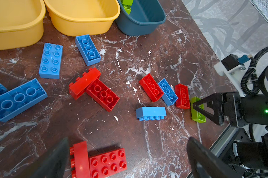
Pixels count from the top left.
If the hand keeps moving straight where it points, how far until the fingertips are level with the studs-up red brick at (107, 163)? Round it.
Roughly 6 cm
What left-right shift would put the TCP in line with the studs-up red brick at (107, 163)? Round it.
Left by 3 cm
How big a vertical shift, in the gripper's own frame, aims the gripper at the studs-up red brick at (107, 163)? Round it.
Down by 13 cm
